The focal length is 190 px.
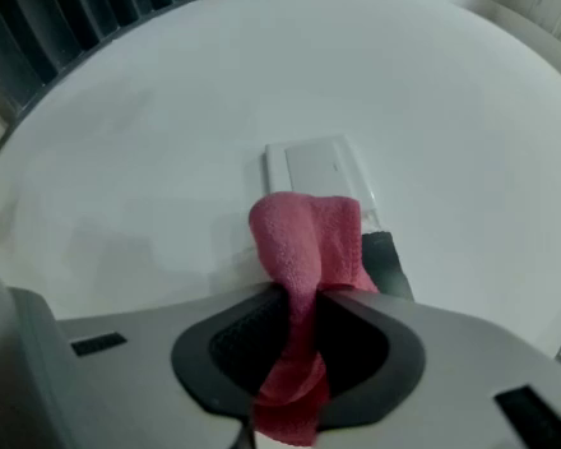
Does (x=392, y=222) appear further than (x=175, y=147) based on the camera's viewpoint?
No

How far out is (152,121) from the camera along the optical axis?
19.7 cm

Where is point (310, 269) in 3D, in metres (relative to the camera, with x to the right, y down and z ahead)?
(0.015, 0.024, 0.101)

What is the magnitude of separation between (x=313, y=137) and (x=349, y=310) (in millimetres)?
139

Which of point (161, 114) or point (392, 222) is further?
point (161, 114)

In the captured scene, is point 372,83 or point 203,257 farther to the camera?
point 372,83

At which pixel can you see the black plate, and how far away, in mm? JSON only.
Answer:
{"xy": [386, 257], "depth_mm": 108}

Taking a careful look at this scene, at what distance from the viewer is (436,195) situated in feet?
0.409

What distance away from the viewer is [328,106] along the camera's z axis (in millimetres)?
169

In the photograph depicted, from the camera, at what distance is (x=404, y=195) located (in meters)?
0.128

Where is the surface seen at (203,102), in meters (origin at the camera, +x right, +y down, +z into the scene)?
(-0.098, -0.143, 0.196)

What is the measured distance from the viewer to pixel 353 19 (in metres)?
0.256

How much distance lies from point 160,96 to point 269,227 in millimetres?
276

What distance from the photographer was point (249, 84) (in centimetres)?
19.8

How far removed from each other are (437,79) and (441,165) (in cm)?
17.9

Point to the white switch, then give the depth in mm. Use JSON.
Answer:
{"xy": [319, 169], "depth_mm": 135}

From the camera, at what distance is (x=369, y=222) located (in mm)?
118

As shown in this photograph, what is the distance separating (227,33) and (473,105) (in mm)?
485

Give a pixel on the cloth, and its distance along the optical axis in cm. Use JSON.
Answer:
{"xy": [301, 241], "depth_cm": 10.2}

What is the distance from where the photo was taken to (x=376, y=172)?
13.6 cm
